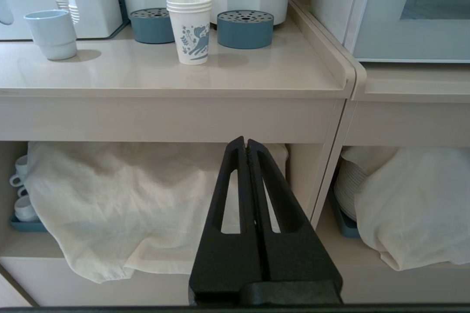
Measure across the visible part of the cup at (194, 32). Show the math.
True size ≈ 6.1 cm
Endpoints: (172, 32), (209, 32)
Apparent size = 209 − 172 = 37 px
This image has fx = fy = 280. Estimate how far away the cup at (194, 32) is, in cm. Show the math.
Distance from the camera = focal length × true size ÷ apparent size = 280 × 6.1 ÷ 37 = 46.2 cm
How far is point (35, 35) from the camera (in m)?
0.501
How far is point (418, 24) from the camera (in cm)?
44.2
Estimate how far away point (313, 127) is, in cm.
47.3
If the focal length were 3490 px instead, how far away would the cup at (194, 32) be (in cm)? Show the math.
Distance from the camera = focal length × true size ÷ apparent size = 3490 × 6.1 ÷ 37 = 575.4 cm
